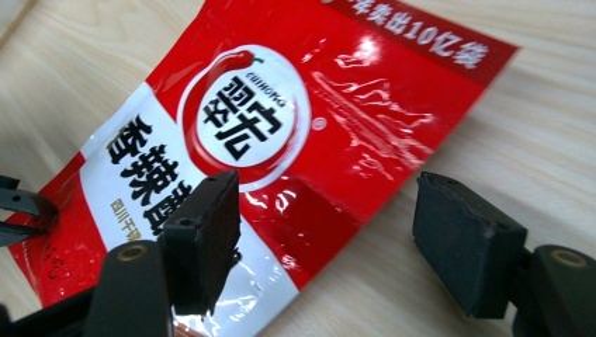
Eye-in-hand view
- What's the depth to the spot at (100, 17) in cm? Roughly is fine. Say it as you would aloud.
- Twenty-three centimetres.
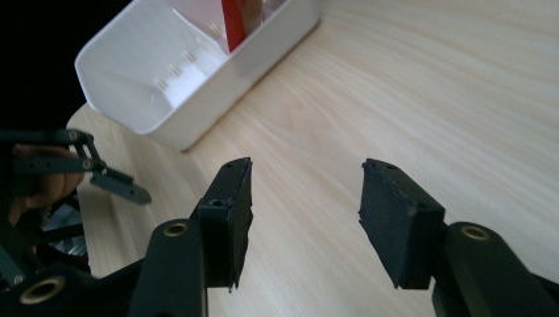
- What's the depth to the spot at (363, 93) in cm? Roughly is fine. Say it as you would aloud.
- Twenty-four centimetres.
